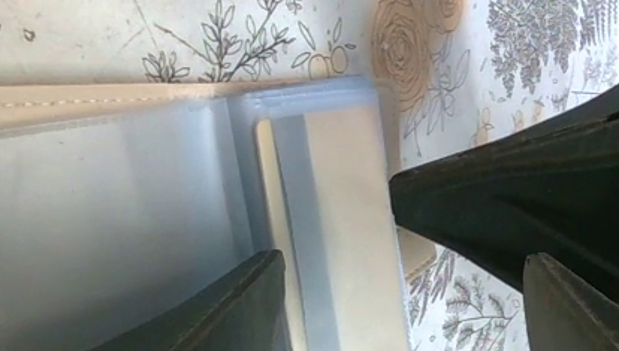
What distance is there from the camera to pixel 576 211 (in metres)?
0.181

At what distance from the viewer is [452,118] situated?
257 millimetres

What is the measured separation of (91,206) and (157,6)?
0.045 m

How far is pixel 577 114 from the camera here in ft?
0.616

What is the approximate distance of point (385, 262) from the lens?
0.197 metres

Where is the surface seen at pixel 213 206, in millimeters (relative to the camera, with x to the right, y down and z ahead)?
(-21, 7, 153)

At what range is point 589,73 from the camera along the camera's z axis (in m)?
0.417

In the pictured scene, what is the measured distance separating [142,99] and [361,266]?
0.079 metres

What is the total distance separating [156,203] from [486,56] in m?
0.188

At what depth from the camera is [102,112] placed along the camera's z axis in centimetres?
13.3

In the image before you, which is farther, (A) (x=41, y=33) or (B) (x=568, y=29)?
(B) (x=568, y=29)

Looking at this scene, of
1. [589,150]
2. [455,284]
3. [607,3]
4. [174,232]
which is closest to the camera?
[174,232]

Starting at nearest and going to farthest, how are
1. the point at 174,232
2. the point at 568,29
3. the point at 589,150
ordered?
the point at 174,232, the point at 589,150, the point at 568,29

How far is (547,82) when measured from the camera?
34.6 cm

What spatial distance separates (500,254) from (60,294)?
0.127 meters

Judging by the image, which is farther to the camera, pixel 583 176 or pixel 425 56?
pixel 425 56

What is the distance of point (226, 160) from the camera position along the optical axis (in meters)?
0.156

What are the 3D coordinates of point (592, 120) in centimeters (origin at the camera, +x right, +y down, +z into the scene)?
(8.4, -1.6, 18.0)

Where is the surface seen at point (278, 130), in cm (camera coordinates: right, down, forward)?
(-0.7, -1.1, 16.0)

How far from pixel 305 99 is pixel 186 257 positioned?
51mm

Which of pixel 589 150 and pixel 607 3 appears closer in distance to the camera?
pixel 589 150

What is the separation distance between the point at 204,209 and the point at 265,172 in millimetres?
17

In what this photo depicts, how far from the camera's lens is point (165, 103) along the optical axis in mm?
145
